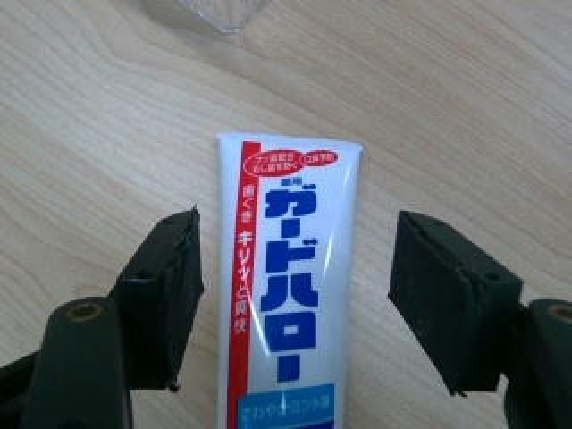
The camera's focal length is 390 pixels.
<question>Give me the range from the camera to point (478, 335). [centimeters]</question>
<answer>7.5 centimeters.</answer>
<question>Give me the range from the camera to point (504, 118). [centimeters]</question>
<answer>18.5 centimeters.</answer>
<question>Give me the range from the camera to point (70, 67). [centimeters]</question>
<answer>17.3 centimeters.</answer>
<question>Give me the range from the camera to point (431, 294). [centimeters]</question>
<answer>8.8 centimeters.</answer>
